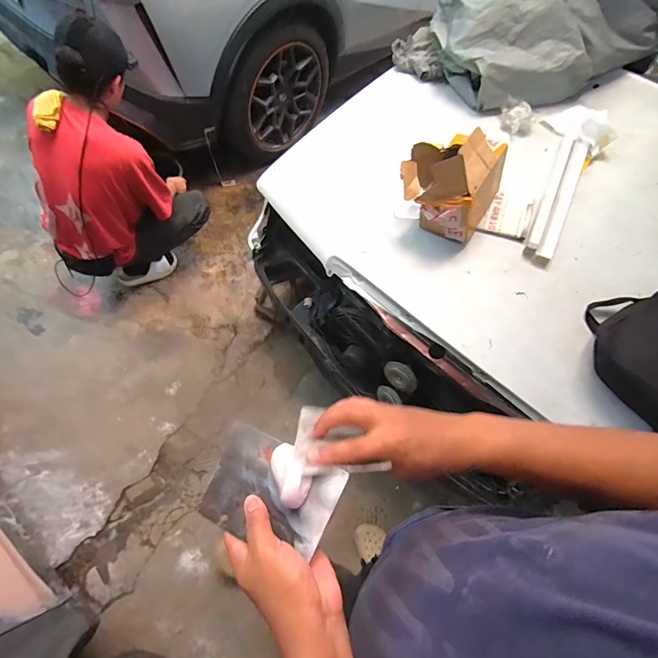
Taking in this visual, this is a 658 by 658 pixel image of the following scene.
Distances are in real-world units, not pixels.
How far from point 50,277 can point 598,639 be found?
2.189 meters

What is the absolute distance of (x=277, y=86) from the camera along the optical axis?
201.8cm

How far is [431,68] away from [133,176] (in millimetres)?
1081

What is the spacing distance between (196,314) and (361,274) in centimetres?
112.4

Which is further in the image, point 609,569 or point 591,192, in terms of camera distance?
point 591,192

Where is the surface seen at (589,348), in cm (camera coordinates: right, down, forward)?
(55.0, 4.1, 80.1)

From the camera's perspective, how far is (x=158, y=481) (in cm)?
143.8

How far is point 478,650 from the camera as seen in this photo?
0.893 feet

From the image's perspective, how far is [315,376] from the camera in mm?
1616

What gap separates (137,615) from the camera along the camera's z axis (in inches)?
48.69

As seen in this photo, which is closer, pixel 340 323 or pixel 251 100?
pixel 340 323

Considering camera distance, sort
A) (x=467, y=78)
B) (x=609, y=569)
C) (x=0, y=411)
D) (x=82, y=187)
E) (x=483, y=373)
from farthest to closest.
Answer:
1. (x=0, y=411)
2. (x=82, y=187)
3. (x=467, y=78)
4. (x=483, y=373)
5. (x=609, y=569)

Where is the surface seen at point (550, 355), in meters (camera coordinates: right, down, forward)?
(0.468, 0.056, 0.801)

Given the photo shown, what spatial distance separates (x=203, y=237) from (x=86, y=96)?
0.870 metres

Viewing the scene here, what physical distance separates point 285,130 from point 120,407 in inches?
69.88

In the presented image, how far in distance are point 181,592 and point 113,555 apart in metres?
0.278

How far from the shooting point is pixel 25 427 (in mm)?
1508

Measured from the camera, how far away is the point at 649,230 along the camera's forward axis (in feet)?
3.015

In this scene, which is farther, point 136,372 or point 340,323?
point 136,372

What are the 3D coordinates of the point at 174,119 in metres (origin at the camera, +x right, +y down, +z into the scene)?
(-0.725, -0.980, 1.776)

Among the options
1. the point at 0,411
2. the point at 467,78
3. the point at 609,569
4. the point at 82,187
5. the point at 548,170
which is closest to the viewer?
the point at 609,569

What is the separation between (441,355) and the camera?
2.748ft

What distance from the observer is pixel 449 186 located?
78.2cm
